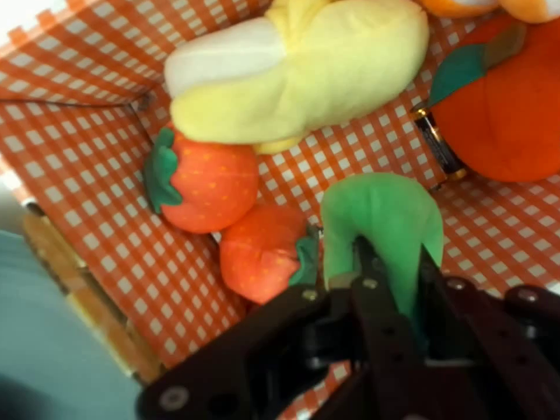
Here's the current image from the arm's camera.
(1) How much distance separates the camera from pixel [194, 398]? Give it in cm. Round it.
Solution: Approximately 9 centimeters.
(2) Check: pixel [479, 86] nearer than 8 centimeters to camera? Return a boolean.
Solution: False
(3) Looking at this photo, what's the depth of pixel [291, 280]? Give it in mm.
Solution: Maybe 204 millimeters.
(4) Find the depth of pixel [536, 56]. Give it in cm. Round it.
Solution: 16 centimeters.
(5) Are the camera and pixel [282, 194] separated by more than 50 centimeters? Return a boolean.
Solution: False
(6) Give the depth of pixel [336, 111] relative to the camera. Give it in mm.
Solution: Looks like 191 millimeters.
